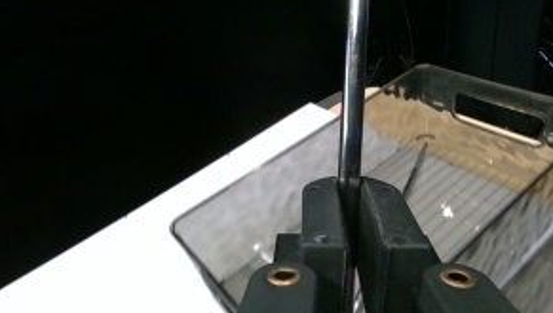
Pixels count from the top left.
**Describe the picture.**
A black gripper holds a thin, shiny metal rod upright in front of a translucent gray bin on a white surface, with a dark background.

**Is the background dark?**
Yes, the background is mostly black.

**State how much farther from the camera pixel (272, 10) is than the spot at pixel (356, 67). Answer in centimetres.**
about 90.5 cm

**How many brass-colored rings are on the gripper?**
Two rings.

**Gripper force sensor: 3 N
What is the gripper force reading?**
The gripper force reading is 3 N.

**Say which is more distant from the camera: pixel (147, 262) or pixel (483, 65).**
pixel (483, 65)

